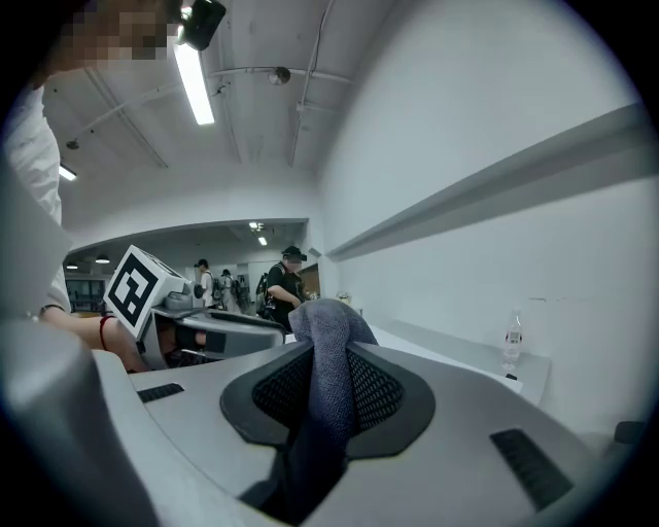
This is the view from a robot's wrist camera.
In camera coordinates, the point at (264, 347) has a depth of 13 cm.
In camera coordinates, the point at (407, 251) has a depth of 100 cm.
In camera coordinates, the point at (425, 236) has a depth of 83 cm.
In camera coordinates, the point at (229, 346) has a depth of 12 cm.
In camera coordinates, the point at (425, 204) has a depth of 71 cm.
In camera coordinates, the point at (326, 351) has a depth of 10 cm.
